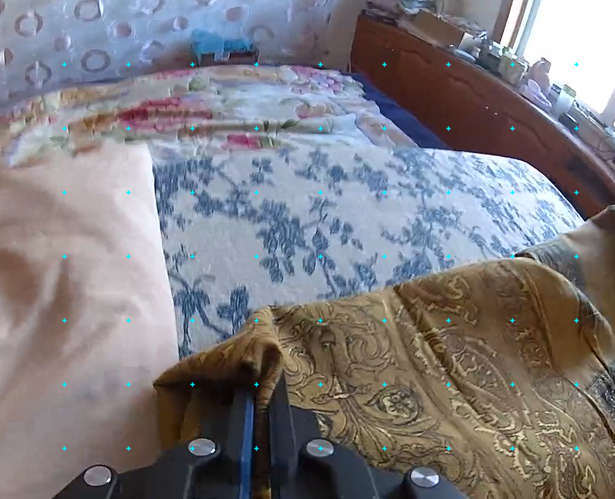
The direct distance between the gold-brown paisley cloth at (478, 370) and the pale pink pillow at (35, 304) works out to 8.2 in.
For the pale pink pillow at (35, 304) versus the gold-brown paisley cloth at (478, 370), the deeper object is the gold-brown paisley cloth.
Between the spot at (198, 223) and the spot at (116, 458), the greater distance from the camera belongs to the spot at (198, 223).
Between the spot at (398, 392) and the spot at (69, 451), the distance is 5.3 in.
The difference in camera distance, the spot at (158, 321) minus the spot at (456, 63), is -47.7 in.
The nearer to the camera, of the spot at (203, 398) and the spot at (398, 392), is the spot at (203, 398).
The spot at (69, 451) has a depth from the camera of 3.2 in.
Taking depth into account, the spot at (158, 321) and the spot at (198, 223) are 3.1 in apart.
